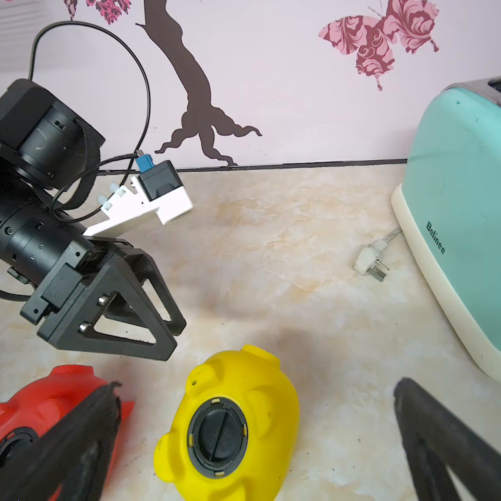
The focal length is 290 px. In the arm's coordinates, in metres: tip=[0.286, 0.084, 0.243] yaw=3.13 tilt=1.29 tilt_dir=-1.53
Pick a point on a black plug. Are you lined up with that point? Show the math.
Black plug: pixel (216, 436)
Going straight down, the gripper lands: below the picture
Offset right in the picture: about -0.052 m
Offset up in the picture: about 0.026 m
Picture right, in the arm's axes = (cos(yaw), sin(yaw)) = (cos(3.13), sin(3.13)) = (-1.000, 0.012)
Picture up, in the arm's axes = (-sin(yaw), cos(yaw)) = (-0.012, -1.000)
Move = offset right * picture right + offset up * picture up = -0.052 * (-1.000, 0.012) + 0.026 * (-0.012, -1.000) = (0.052, -0.027) m
New position = tip + move = (0.286, 0.084) + (0.052, -0.027) = (0.338, 0.057) m
Length of the move = sqrt(0.052^2 + (-0.027)^2) = 0.059 m
Lined up (within 0.02 m)? 0.059 >= 0.02, so no
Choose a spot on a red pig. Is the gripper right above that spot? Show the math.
Red pig: pixel (43, 393)
Going straight down, the gripper lands: below the picture
Offset right in the picture: about -0.211 m
Offset up in the picture: about 0.061 m
Picture right, in the arm's axes = (cos(yaw), sin(yaw)) = (cos(3.13), sin(3.13)) = (-1.000, 0.012)
Picture up, in the arm's axes = (-sin(yaw), cos(yaw)) = (-0.012, -1.000)
Move = offset right * picture right + offset up * picture up = -0.211 * (-1.000, 0.012) + 0.061 * (-0.012, -1.000) = (0.210, -0.064) m
New position = tip + move = (0.286, 0.084) + (0.210, -0.064) = (0.496, 0.020) m
Length of the move = sqrt(0.210^2 + (-0.064)^2) = 0.220 m
Lined up (within 0.02 m)? 0.220 >= 0.02, so no
